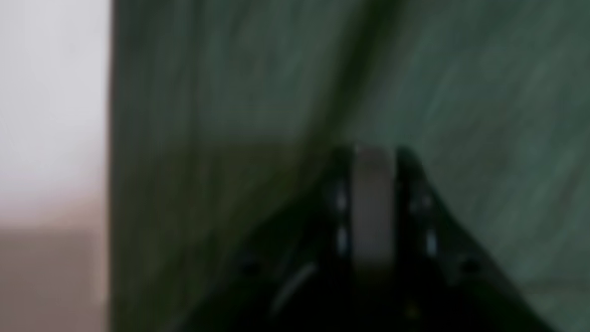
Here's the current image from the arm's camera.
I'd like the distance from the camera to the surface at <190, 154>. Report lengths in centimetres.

Estimated at 11.7 cm.

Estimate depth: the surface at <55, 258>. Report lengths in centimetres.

About 11.7 cm from the camera.

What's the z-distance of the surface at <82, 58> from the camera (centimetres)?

Depth: 11.3 cm.

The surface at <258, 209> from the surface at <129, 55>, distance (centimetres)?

Roughly 4.0 cm.

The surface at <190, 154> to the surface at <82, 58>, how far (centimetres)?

Roughly 2.7 cm in a straight line.

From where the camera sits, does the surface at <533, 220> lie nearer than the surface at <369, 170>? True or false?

False.

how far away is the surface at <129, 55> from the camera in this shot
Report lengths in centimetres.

I'd say 11.5 cm.

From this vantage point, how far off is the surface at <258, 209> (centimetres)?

I'd estimate 12.0 cm.

